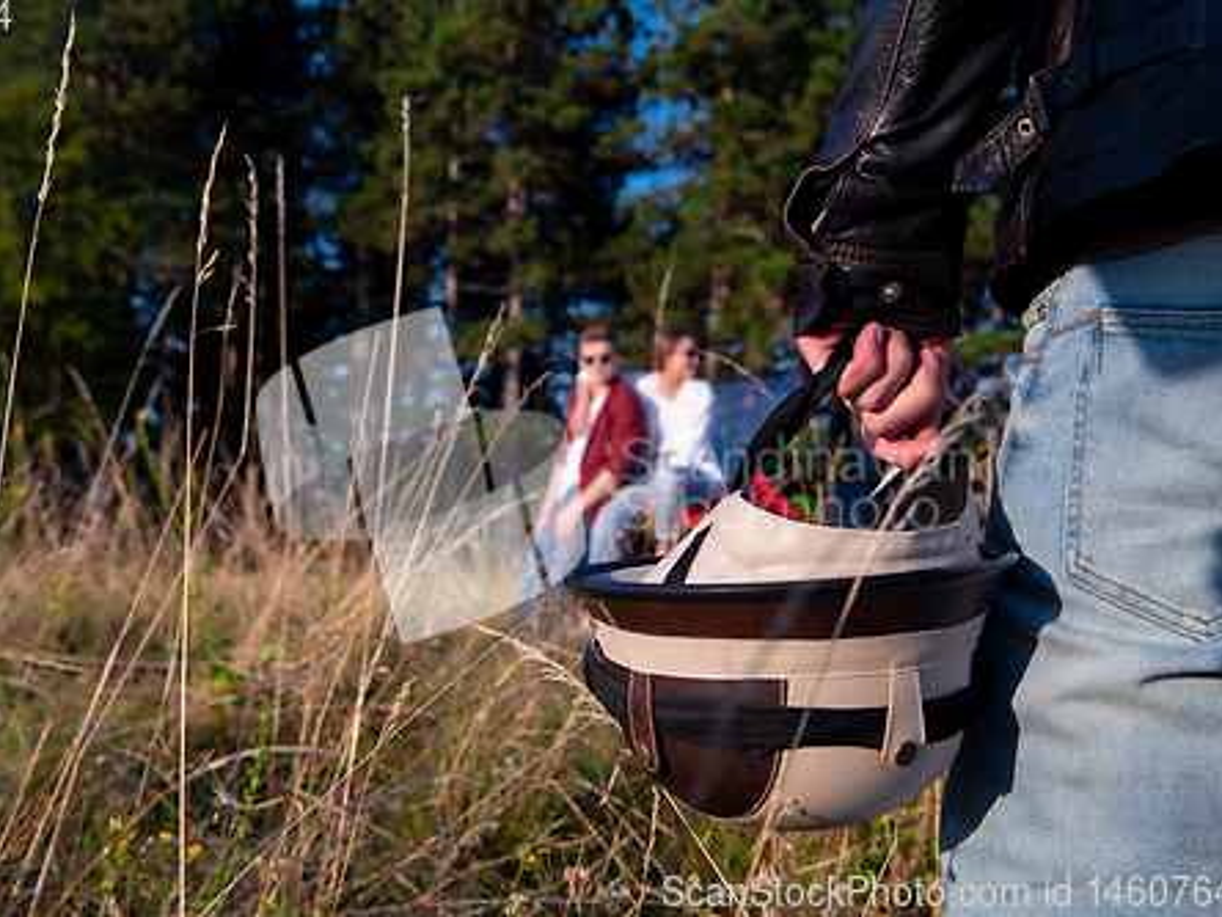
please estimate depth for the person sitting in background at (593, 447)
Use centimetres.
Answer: 314
